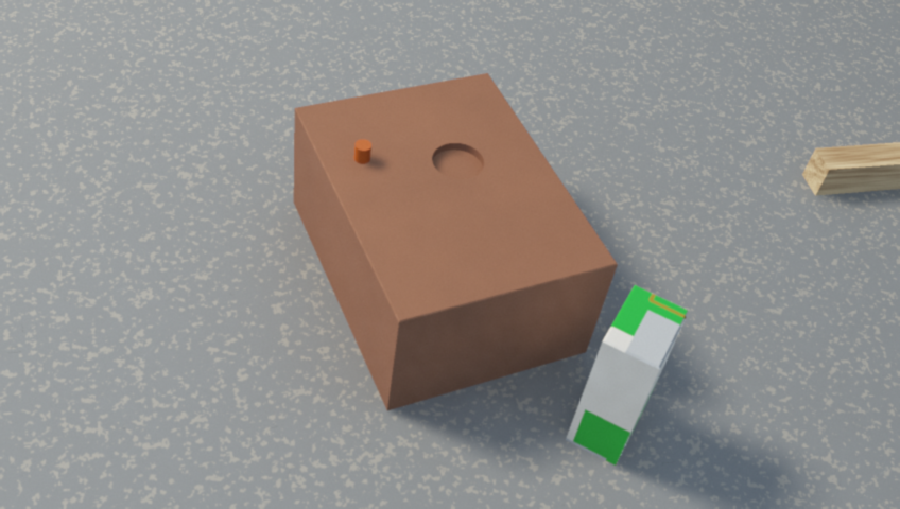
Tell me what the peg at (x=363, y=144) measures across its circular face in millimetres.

7 millimetres.

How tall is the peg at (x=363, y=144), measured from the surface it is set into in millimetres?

9 millimetres.

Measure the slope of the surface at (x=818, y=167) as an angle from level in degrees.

90°.

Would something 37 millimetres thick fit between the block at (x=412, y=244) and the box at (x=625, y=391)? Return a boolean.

False

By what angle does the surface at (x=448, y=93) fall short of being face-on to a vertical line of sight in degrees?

0°.

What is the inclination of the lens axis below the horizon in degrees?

48°.

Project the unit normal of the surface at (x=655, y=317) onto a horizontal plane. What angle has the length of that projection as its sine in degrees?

0°.

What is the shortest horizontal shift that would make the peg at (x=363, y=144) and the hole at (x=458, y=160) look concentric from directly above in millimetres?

44 millimetres.

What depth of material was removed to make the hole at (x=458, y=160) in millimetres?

4 millimetres.

